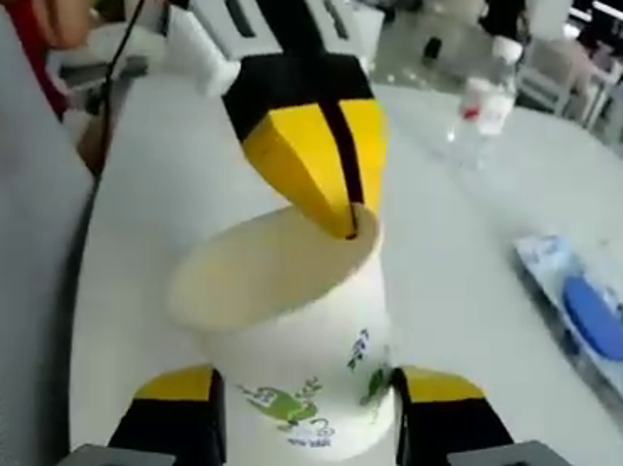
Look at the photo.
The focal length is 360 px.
Query: Which is the closer of the two, the spot at (472, 127) or the spot at (19, 211)?
Result: spot at (19, 211)
Query: Find the distance between the spot at (487, 335) and the camera. Measure in inches. Leave out the unit.
Result: 9.3
Query: Could you check which is nearer to the camera, the spot at (586, 259) or the spot at (415, 58)?
Result: spot at (586, 259)
Query: Calculate the distance from the spot at (586, 259) to the spot at (415, 58). Measure in inches. Leave out the unit.
Result: 167.9
Query: How far does the spot at (472, 127) sit from the spot at (487, 335)? Measure in inches. Leave out the unit.
Result: 9.9
Query: Camera distance of the spot at (561, 58)? Measure in inches. Leave out the unit.
Result: 82.6
